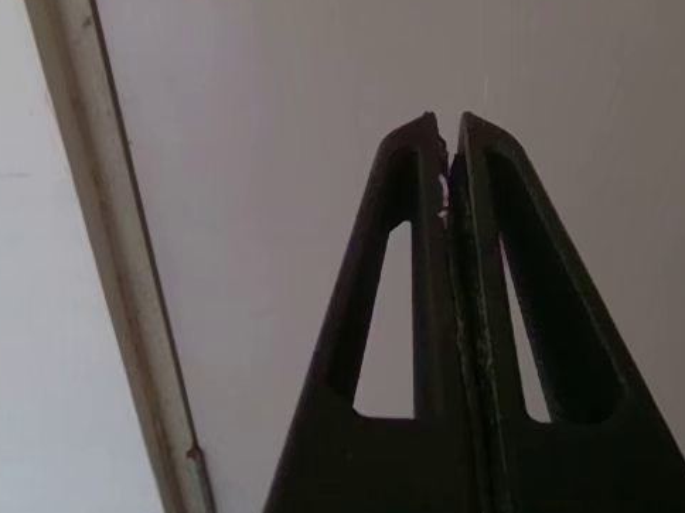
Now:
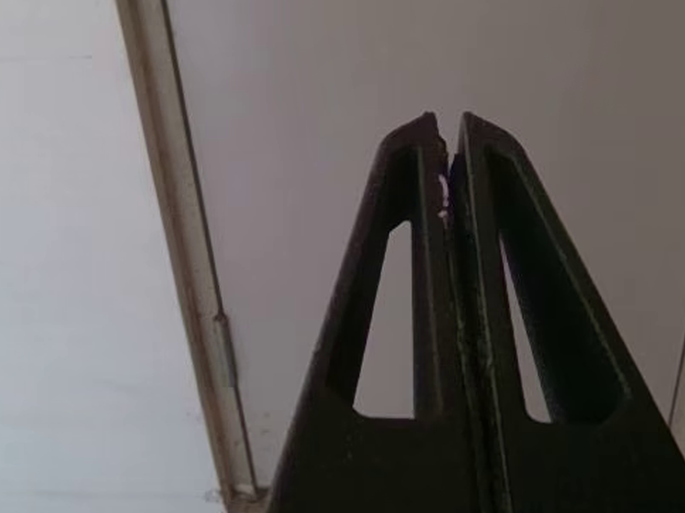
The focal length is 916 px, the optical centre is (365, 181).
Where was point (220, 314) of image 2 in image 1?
[194, 448]
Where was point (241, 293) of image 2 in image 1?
[218, 425]
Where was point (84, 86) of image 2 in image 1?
[19, 207]
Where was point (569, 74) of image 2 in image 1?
[613, 187]
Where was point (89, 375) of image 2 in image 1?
out of view
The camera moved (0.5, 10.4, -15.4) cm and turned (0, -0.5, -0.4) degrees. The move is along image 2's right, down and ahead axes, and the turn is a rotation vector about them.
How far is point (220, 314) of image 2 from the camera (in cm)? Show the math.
Match in image 1: (194, 448)
Lens distortion: small
Without the rotation = (194, 448) rotated by (0, 0.5, 0.4) degrees = (200, 446)
Parallax in y = 446 - 314 = 132 px
Pixels from centre = 446 - 181 = 265 px
Depth = (focal length * move down - pixels from centre * move ahead) / parallax = (916 * 10.4 - 265 * (-15.4)) / 132 = (9526.4 - (-4081)) / 132 = 13607.4 / 132 = 103.1 cm
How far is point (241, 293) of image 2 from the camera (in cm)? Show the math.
Match in image 1: (218, 425)
Lens distortion: small
Without the rotation = (218, 425) rotated by (0, 0.5, 0.4) degrees = (224, 424)
Parallax in y = 424 - 293 = 131 px
Pixels from centre = 424 - 181 = 243 px
Depth = (focal length * move down - pixels from centre * move ahead) / parallax = (916 * 10.4 - 243 * (-15.4)) / 131 = (9526.4 - (-3742.2)) / 131 = 13268.6 / 131 = 101.3 cm
